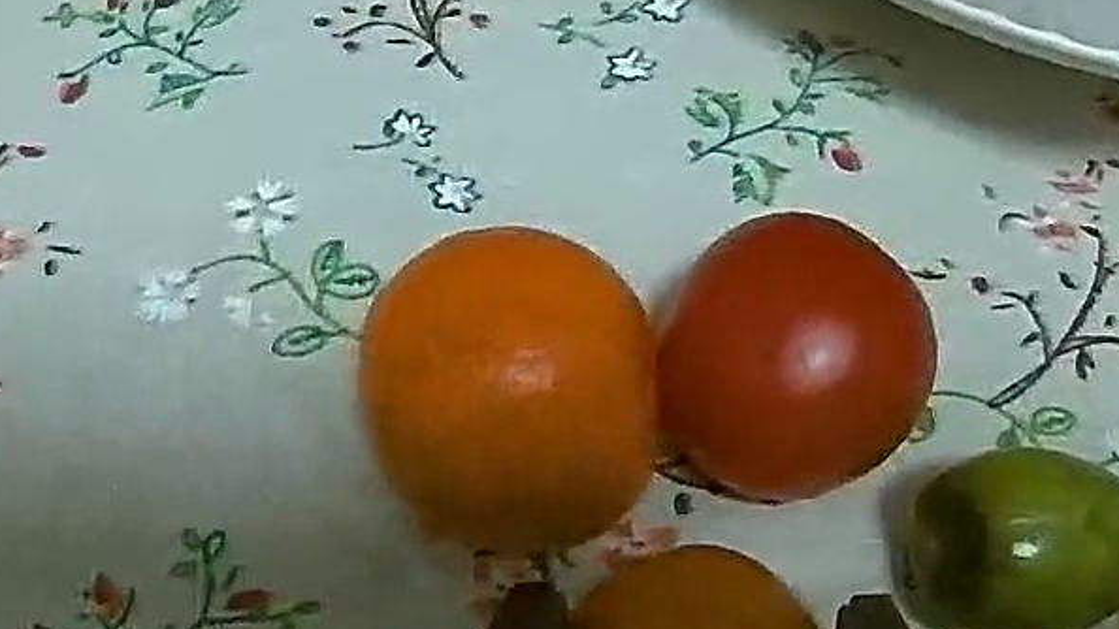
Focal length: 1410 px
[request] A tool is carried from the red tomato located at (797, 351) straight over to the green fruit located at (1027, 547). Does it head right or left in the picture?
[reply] Right
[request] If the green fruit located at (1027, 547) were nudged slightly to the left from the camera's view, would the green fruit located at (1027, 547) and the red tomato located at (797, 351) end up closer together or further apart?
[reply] Closer together
